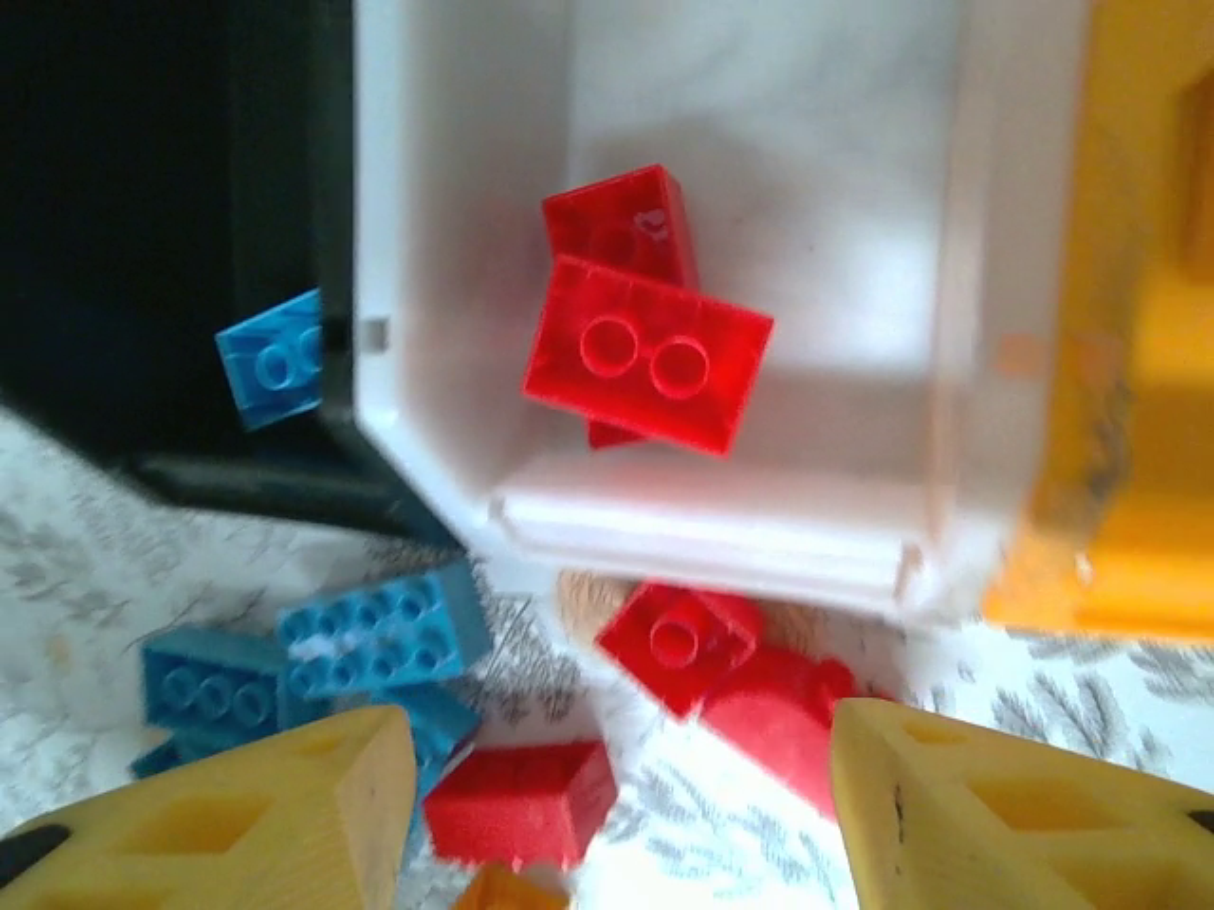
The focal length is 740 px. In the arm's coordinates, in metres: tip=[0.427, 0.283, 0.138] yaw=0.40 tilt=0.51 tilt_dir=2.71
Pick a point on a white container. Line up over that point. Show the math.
White container: pixel (759, 529)
Going straight down, the gripper lands at: (741, 585)
Offset right in the image ≈ 0.005 m
Offset up in the image ≈ 0.014 m
Image right, in the arm's axes = (cos(yaw), sin(yaw)) = (cos(0.40), sin(0.40)) = (0.921, 0.389)
Image up, in the arm's axes = (-sin(yaw), cos(yaw)) = (-0.389, 0.921)
Move = offset right × image right + offset up × image up = 0.005 × (0.921, 0.389) + 0.014 × (-0.389, 0.921) = (-0.001, 0.015) m
Target = tip + move = (0.427, 0.283) + (-0.001, 0.015) = (0.426, 0.298) m
Length of the move = √((-0.001)² + 0.015²) = 0.015 m
Lined up before moving (within 0.02 m)? 0.015 < 0.02, so yes
